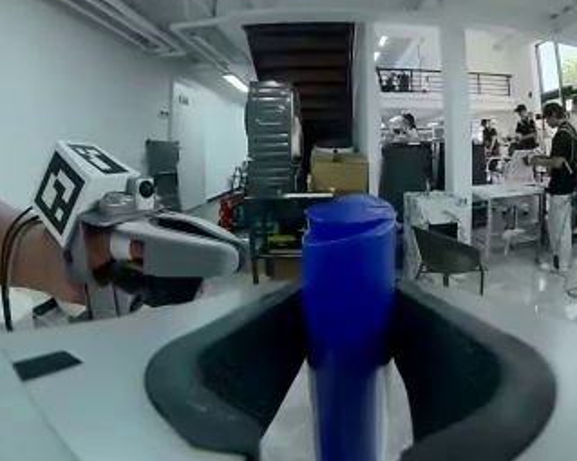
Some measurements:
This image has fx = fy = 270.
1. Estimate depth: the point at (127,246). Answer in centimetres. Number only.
22.9
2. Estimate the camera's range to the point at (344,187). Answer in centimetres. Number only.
258.4
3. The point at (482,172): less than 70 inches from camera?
no
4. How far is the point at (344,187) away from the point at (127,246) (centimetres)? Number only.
248.5
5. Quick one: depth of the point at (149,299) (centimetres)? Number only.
28.2
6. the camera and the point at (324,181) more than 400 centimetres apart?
no
